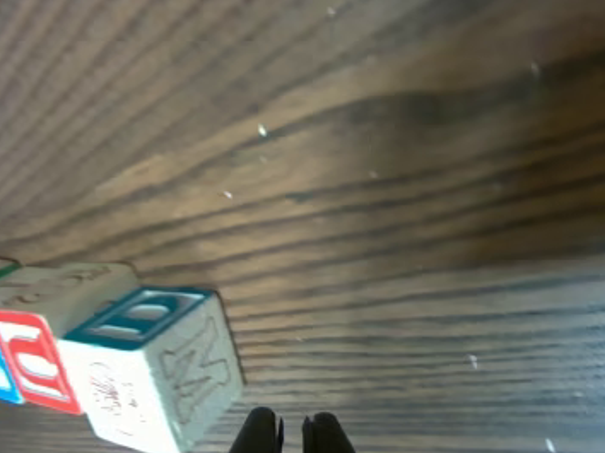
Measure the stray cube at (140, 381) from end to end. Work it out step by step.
Real size ≈ 4.0 cm
Edges: (85, 409), (229, 337)
Apparent size = √((229 - 85)² + (409 - 337)²) = 161 px
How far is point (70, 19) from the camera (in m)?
0.133
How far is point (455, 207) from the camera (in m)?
0.102
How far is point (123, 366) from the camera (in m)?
0.126
